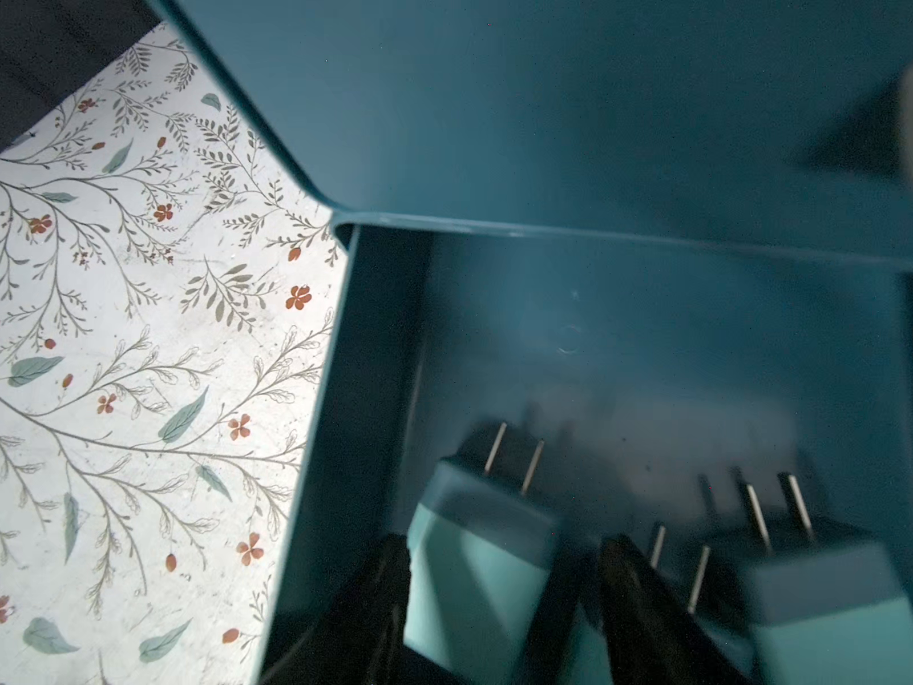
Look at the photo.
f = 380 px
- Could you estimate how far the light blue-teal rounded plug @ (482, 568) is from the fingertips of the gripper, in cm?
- 1.1 centimetres
